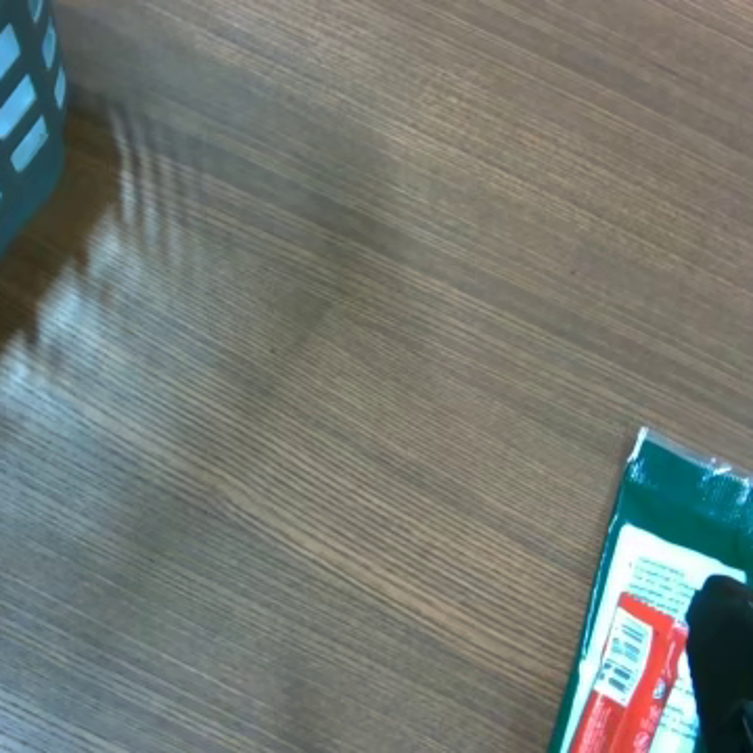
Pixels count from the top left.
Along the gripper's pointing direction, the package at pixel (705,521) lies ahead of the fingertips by 0.166m.
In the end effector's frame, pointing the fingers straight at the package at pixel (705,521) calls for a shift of 0.159m to the right and 0.113m down.
